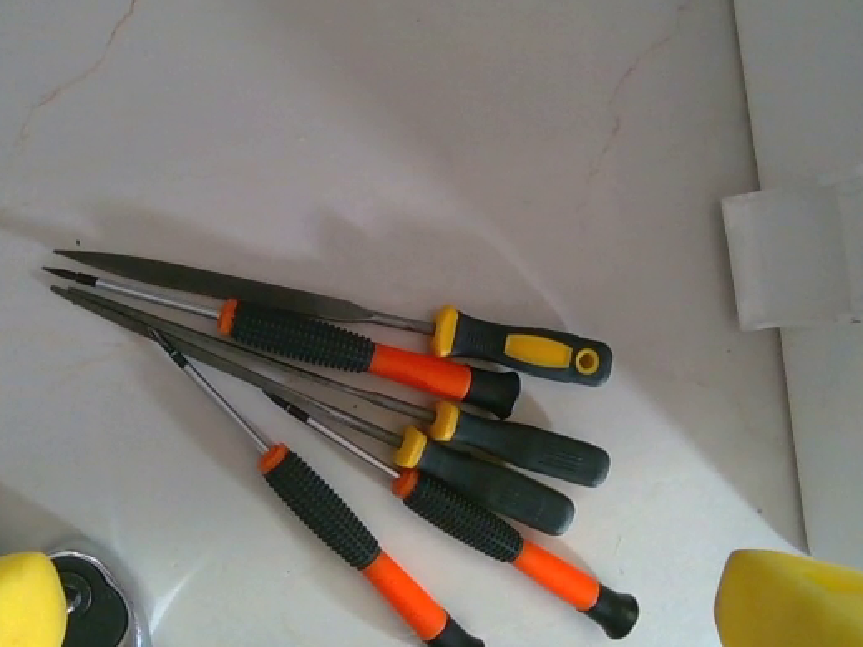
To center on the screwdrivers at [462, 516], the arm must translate right.
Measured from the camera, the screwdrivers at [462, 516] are 203 mm away.
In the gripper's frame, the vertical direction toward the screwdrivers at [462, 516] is down.
